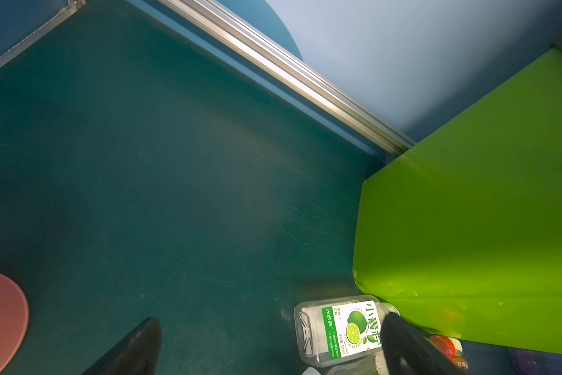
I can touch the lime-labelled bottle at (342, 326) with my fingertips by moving 3.6 in to the right, 6.4 in down and 4.3 in forward.
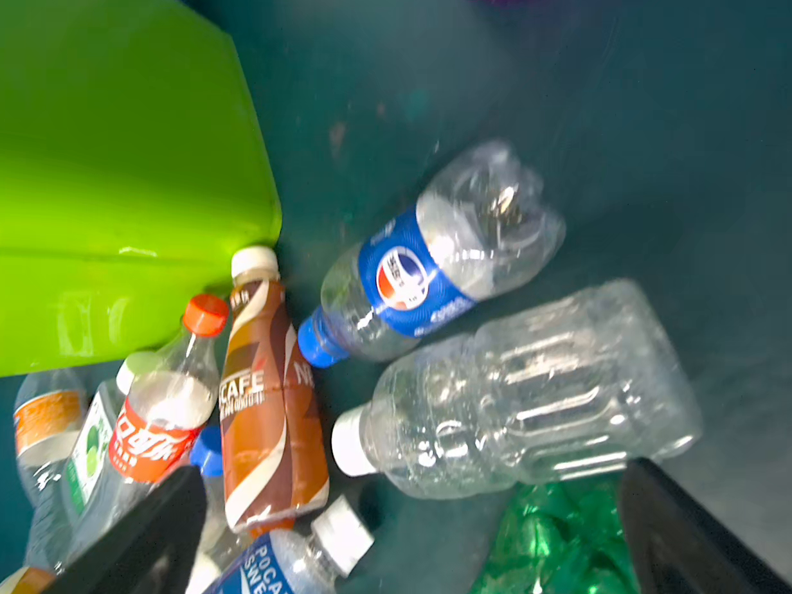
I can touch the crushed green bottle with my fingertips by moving 2.2 in to the right, 3.4 in down and 1.2 in forward.
